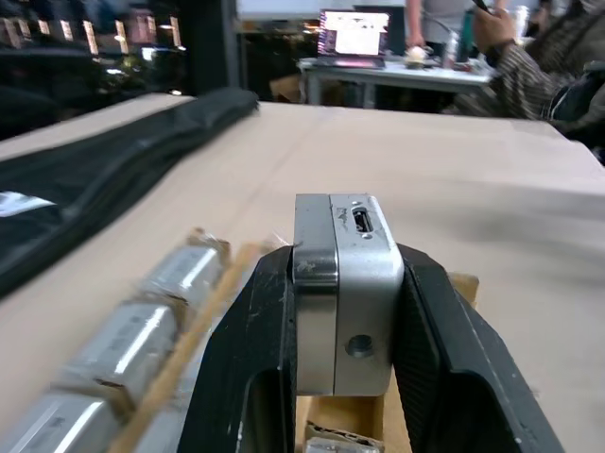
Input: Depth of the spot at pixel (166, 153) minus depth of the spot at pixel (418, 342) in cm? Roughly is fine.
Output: 34 cm
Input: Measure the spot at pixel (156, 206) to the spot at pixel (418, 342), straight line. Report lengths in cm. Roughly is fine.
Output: 33 cm
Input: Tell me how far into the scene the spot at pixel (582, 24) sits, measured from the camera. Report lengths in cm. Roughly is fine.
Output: 83 cm
